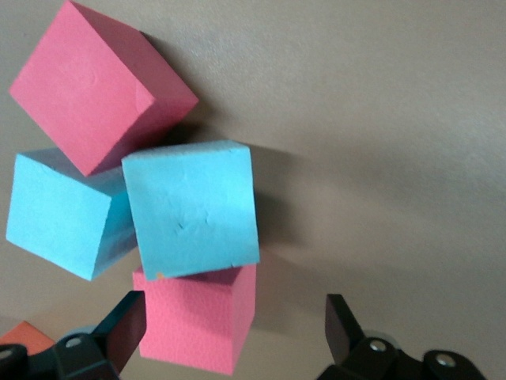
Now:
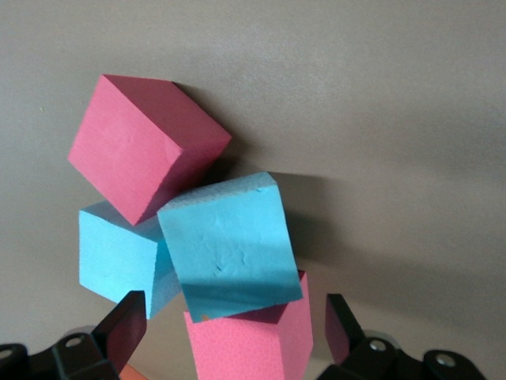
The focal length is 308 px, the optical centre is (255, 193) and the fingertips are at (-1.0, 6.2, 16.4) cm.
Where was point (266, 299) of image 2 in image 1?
[224, 261]
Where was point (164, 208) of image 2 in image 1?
[128, 157]
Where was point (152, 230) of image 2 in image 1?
[105, 184]
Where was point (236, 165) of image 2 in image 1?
[198, 131]
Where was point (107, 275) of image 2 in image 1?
[44, 230]
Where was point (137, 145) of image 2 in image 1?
[102, 87]
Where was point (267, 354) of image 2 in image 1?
[218, 315]
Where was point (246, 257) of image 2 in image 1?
[210, 217]
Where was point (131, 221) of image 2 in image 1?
[83, 171]
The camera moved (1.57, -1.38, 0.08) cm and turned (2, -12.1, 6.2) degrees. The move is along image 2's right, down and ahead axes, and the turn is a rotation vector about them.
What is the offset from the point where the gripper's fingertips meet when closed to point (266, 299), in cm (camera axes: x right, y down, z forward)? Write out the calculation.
In image 1: (224, 261)
Lens distortion: small
With the camera's turn undone = (224, 261) rotated by (-2, 12.1, -6.2) degrees = (297, 272)
Parallax in x = 297 − 266 = 31 px
Pixels from centre = 297 − 255 = 42 px
Depth = (focal length × move right − pixels from centre × move ahead) / parallax = (308 × 1.57 − 42 × 0.08) / 31 = (483.56 − 3.36) / 31 = 480.2 / 31 = 15.5 cm
Right of the camera = (x − centre x) × depth / focal length = (266 − 255) × 15.5 / 308 = 0.6 cm
Down from the camera = (y − centre y) × depth / focal length = (299 − 193) × 15.5 / 308 = 5.3 cm
Offset = (right, down, depth) − fingertips = (0.6, 5.3, 15.5) − (-1.0, 6.2, 16.4) = (1.6, -0.9, -0.9) cm
Between the fingers? yes
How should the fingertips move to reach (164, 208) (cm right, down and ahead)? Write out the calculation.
In image 1: (128, 157)
Lens distortion: small
With the camera's turn undone = (128, 157) rotated by (-2, 12.1, -6.2) degrees = (197, 179)
Parallax in x = 197 − 164 = 33 px
Pixels from centre = 197 − 255 = -58 px
Depth = (focal length × move right − pixels from centre × move ahead) / parallax = (308 × 1.57 − (-58) × 0.08) / 33 = (483.56 − (-4.64)) / 33 = 488.2 / 33 = 14.8 cm
Right of the camera = (x − centre x) × depth / focal length = (164 − 255) × 14.8 / 308 = -4.4 cm
Down from the camera = (y − centre y) × depth / focal length = (208 − 193) × 14.8 / 308 = 0.7 cm
Offset = (right, down, depth) − fingertips = (-4.4, 0.7, 14.8) − (-1.0, 6.2, 16.4) = (-3.4, -5.5, -1.6) cm
Between the fingers? no
